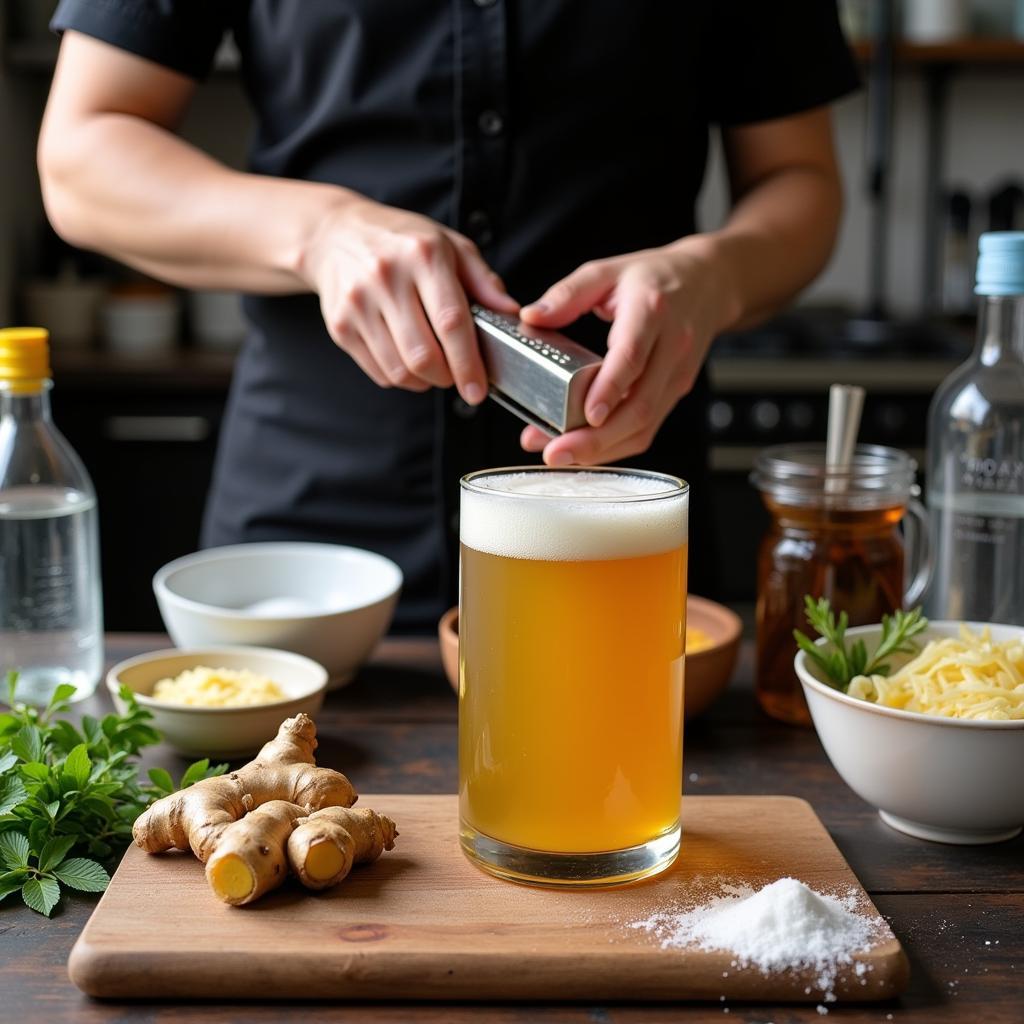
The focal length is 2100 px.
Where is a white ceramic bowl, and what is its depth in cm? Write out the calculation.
Position in the image: (282, 601)
Edges: (155, 591), (394, 605)
Size in pixels = sqrt((394 - 155)^2 + (605 - 591)^2) = 239 px
Physical size: about 12.4 cm
Depth = focal length * physical size / size in pixels = 2100 * 12.4 / 239 = 109.0 cm
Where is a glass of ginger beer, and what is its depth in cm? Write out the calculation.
Position in the image: (572, 673)
Edges: (569, 885), (572, 470)
Size in pixels = sqrt((572 - 569)^2 + (885 - 470)^2) = 415 px
Physical size: about 15.4 cm
Depth = focal length * physical size / size in pixels = 2100 * 15.4 / 415 = 77.9 cm
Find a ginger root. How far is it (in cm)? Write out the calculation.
Position in the image: (269, 821)
Edges: (132, 832), (390, 819)
Size in pixels = sqrt((390 - 132)^2 + (832 - 819)^2) = 258 px
Physical size: about 9.5 cm
Depth = focal length * physical size / size in pixels = 2100 * 9.5 / 258 = 77.3 cm
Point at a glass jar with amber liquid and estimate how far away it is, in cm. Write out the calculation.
Position in the image: (830, 551)
Edges: (767, 713), (871, 444)
Size in pixels = sqrt((871 - 767)^2 + (713 - 444)^2) = 288 px
Physical size: about 13.4 cm
Depth = focal length * physical size / size in pixels = 2100 * 13.4 / 288 = 97.7 cm
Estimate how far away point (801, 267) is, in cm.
121.3
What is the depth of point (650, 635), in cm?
78.0
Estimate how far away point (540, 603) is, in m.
0.771
